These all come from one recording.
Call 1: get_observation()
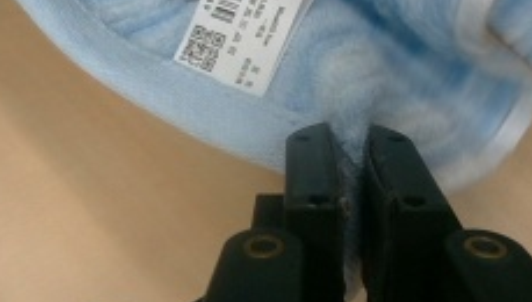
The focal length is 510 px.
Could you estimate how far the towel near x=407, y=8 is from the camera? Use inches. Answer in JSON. {"estimate_in": 6.5}
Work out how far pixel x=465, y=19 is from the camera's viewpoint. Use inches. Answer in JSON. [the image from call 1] {"estimate_in": 6.2}
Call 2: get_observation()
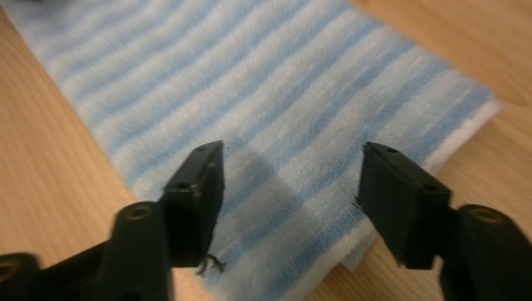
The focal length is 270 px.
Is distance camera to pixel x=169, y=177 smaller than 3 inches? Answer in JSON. {"estimate": false}
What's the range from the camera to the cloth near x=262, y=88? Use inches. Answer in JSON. {"estimate_in": 6.2}
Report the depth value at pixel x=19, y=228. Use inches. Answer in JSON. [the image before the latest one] {"estimate_in": 7.0}
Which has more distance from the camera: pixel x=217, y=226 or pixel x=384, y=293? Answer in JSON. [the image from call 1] {"estimate": "pixel x=217, y=226"}
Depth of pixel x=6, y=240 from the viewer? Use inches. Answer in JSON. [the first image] {"estimate_in": 6.9}
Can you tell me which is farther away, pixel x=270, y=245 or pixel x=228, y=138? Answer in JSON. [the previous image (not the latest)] {"estimate": "pixel x=228, y=138"}
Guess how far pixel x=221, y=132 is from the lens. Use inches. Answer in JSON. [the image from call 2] {"estimate_in": 5.7}
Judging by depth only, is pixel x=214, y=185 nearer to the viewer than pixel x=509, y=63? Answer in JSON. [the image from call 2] {"estimate": true}
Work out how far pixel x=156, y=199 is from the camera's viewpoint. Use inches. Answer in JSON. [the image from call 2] {"estimate_in": 5.0}
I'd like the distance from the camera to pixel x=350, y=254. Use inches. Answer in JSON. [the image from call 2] {"estimate_in": 4.8}
